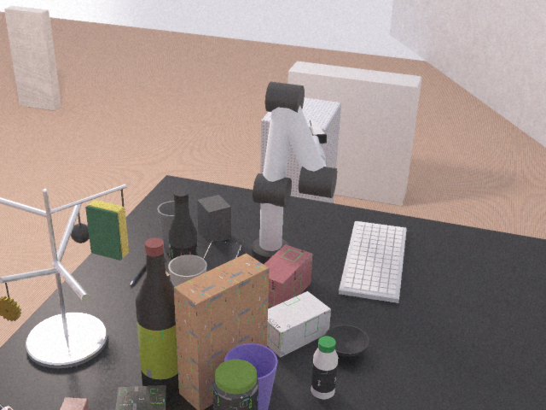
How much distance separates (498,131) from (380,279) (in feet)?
10.21

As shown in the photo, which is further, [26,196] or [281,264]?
[26,196]

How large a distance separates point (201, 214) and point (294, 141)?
0.32m

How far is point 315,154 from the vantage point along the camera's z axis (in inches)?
60.19

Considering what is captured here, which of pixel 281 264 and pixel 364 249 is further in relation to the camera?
pixel 364 249

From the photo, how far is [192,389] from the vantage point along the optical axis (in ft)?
4.03

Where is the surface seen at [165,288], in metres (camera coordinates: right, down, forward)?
(-0.178, 0.138, 1.178)

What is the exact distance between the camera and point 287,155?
5.092ft

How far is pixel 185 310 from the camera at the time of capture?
1152 mm

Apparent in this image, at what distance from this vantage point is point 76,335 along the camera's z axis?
1.38 metres

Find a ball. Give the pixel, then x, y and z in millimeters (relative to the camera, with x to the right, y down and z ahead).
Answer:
[80,233], at (-387, 57, 1423)

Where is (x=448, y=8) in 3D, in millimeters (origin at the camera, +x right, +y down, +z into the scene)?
(1273, -1422, 5141)

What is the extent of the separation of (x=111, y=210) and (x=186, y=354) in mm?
288

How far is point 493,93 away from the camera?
184.19 inches

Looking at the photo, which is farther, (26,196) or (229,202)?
(26,196)

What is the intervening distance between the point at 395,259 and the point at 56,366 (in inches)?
30.63

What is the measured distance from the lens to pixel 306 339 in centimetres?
139.2

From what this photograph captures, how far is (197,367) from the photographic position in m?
1.19
